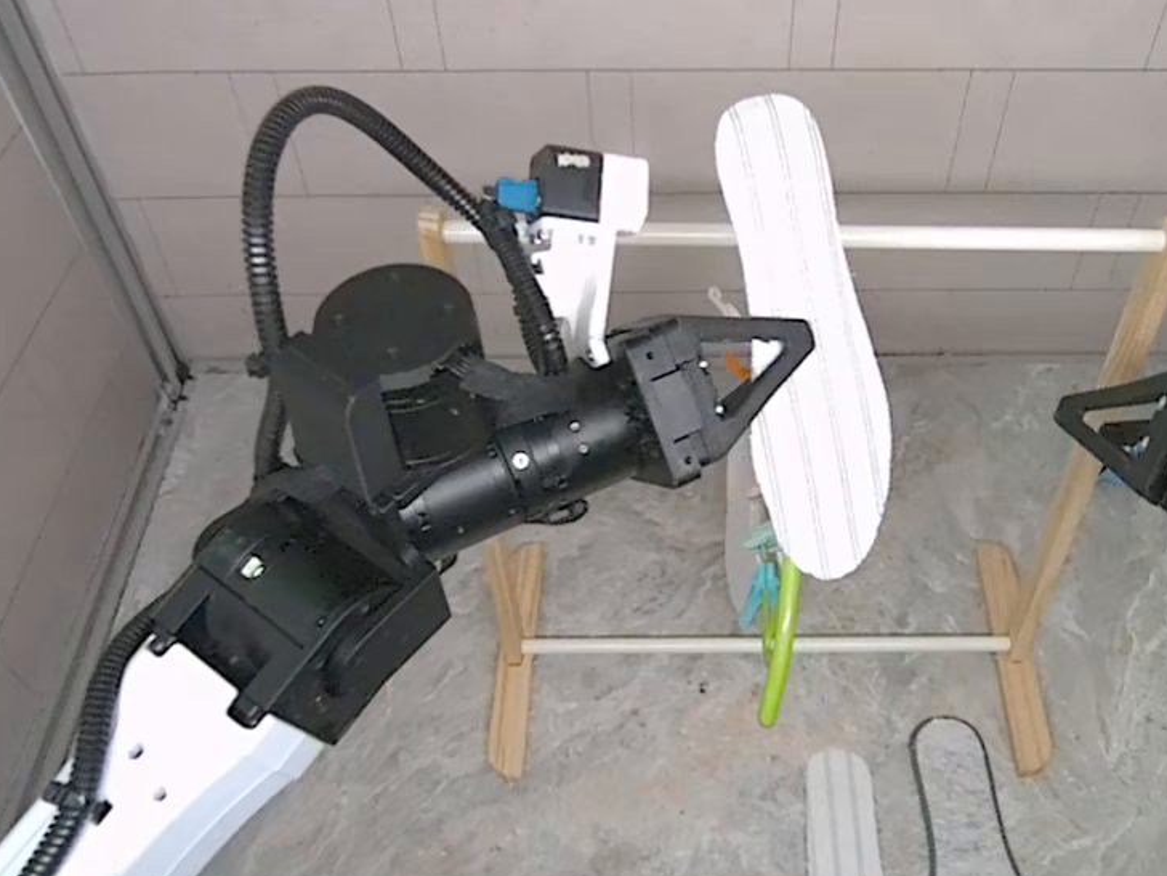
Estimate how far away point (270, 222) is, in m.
0.396
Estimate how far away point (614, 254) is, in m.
0.491
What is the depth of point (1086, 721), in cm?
96.9
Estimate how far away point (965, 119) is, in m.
1.064
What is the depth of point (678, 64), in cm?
101.5
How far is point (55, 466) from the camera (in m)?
1.069
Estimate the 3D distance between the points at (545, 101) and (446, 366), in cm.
68.7
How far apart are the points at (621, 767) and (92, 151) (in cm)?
71.9
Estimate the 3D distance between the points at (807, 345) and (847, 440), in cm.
5.1
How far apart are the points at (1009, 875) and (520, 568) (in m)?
0.473
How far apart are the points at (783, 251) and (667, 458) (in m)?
0.125
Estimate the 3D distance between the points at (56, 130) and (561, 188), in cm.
73.9
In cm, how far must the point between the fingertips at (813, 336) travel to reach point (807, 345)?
0.8
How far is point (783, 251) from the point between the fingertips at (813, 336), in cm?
4.1
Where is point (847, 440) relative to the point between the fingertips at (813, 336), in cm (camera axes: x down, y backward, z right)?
4.7, -1.3, 1.7
